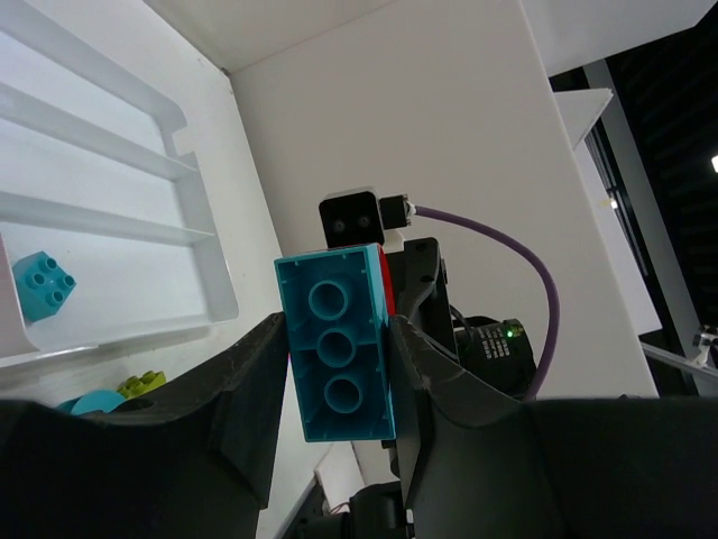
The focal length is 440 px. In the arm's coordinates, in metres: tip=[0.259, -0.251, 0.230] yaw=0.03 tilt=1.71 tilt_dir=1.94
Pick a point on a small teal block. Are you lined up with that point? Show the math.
Small teal block: at (330, 289)
Going straight down, the gripper lands at: (344, 323)
Gap right in the image ≈ -0.012 m
Gap up in the image ≈ 0.003 m
Image right, in the arm's axes = (cos(yaw), sin(yaw)) = (cos(0.03), sin(0.03)) = (1.000, 0.030)
Image up, in the arm's axes = (-sin(yaw), cos(yaw)) = (-0.030, 1.000)
Move = gap right × image right + gap up × image up = -0.012 × (1.000, 0.030) + 0.003 × (-0.030, 1.000) = (-0.012, 0.003) m
Target = tip + move = (0.259, -0.251) + (-0.012, 0.003) = (0.247, -0.248) m
Length of the move = √((-0.012)² + 0.003²) = 0.012 m
Lined up (within 0.02 m)? 0.012 < 0.02, so yes
